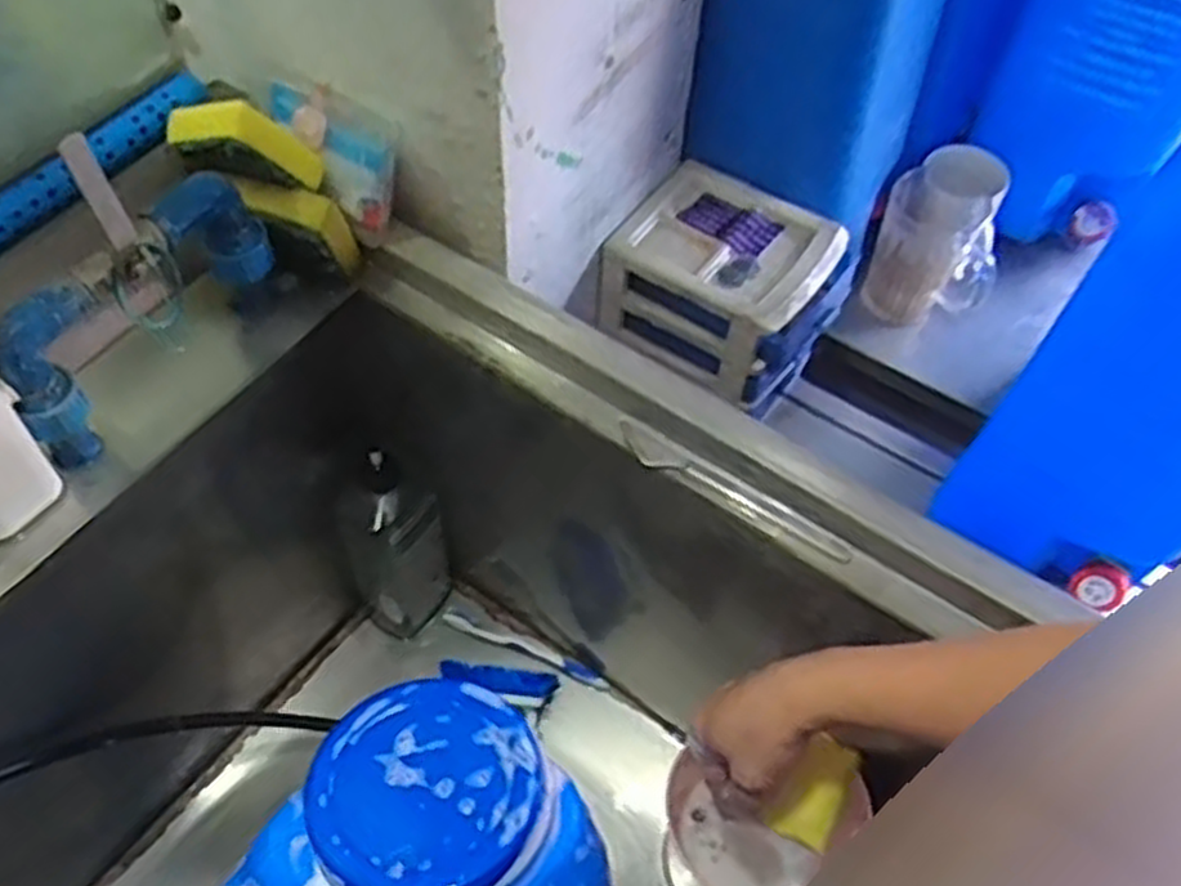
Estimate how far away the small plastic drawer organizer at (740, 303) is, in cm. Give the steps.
Opposite edges: (606, 240), (809, 355)
Real size ~ 20.6 cm
Size in pixels = sqrt((809 - 606)**2 + (355 - 240)**2) = 233 px
Focal length ~ 970 px
Depth = focal length * real size / size in pixels = 970 * 20.6 / 233 = 85.8 cm
